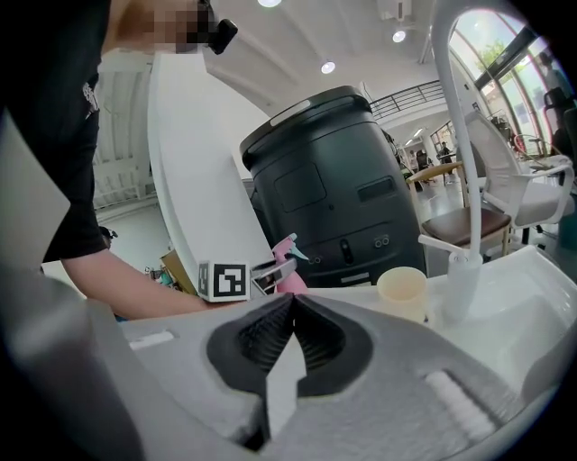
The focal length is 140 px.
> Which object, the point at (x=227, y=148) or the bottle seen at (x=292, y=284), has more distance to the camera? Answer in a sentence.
Between the point at (x=227, y=148) and the bottle seen at (x=292, y=284), the one lying at greater depth is the point at (x=227, y=148).
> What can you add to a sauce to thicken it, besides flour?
Cornstarch mixed with cold water
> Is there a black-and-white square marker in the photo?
Yes, there is a cube with a black-and-white marker on it near the person's arm.
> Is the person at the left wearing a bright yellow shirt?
No, it's black.
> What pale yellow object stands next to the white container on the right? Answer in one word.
Cup
